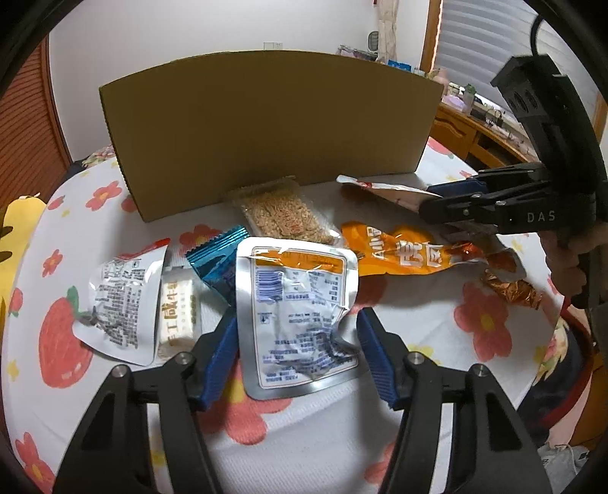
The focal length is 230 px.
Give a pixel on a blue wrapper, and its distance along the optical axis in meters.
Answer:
(220, 258), 0.119 meters

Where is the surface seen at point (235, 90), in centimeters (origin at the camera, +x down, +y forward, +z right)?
(-10.4, 12.0, -4.3)

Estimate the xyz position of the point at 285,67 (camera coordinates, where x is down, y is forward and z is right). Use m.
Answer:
(-0.121, 0.118, -0.011)

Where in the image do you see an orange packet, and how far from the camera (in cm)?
(410, 251), 14.4 cm

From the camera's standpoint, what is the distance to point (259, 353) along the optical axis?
104mm

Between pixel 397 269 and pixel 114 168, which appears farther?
pixel 114 168

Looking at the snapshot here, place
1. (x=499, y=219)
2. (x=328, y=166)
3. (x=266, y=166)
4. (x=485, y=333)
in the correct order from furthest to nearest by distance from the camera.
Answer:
(x=328, y=166)
(x=266, y=166)
(x=485, y=333)
(x=499, y=219)

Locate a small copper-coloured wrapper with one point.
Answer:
(509,289)

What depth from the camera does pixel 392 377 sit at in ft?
0.220

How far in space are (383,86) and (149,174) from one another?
199 millimetres

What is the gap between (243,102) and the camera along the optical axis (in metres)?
0.129

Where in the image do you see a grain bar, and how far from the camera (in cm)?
[285, 217], 15.4 cm

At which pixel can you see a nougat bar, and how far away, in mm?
(179, 312), 108 mm

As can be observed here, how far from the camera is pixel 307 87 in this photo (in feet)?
0.443

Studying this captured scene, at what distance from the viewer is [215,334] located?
0.086 metres

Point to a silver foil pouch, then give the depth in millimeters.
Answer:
(300, 315), 111 millimeters

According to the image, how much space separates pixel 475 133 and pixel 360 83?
127.1 centimetres

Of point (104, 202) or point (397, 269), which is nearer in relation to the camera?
point (397, 269)

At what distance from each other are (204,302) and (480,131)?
1421 mm

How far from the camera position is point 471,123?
0.869 meters

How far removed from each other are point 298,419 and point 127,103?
20.3 cm

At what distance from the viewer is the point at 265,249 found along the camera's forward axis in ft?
0.379

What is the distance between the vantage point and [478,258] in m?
0.147
